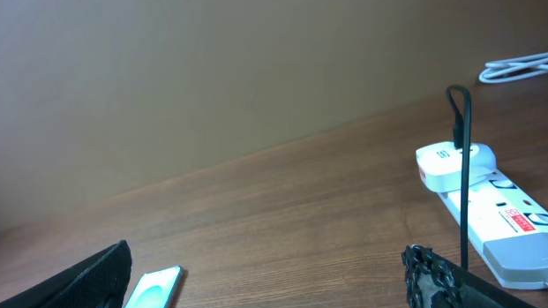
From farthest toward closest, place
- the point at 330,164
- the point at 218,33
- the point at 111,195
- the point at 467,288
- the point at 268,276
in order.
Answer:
the point at 111,195
the point at 218,33
the point at 330,164
the point at 268,276
the point at 467,288

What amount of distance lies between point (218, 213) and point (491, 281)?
370 mm

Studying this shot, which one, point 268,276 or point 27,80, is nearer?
point 268,276

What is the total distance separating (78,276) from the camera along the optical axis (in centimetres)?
6.9

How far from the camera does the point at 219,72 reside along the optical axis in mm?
578

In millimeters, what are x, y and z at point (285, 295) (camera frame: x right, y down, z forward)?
(12, 149, 300)

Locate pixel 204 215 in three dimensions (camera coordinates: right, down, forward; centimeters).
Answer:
(-12.1, 10.8, 49.6)

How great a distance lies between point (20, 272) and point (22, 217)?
0.316 meters

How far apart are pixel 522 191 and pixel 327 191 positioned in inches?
8.80

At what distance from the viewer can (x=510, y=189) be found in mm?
291

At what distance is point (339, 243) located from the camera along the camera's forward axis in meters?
0.336

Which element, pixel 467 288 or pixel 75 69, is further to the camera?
pixel 75 69

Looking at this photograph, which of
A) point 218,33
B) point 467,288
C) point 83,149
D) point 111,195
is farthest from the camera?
point 111,195

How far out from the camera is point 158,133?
0.648 metres

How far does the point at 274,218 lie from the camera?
420 mm

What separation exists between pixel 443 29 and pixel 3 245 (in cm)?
111.1

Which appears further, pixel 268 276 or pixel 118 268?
pixel 268 276

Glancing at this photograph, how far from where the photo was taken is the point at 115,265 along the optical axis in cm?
8.4

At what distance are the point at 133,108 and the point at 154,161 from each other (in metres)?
0.134

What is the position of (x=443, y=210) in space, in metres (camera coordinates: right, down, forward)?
(0.191, 0.064, 0.324)

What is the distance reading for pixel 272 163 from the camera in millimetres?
576

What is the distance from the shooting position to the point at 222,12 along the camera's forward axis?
1.729 ft

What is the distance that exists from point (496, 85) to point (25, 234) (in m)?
1.127
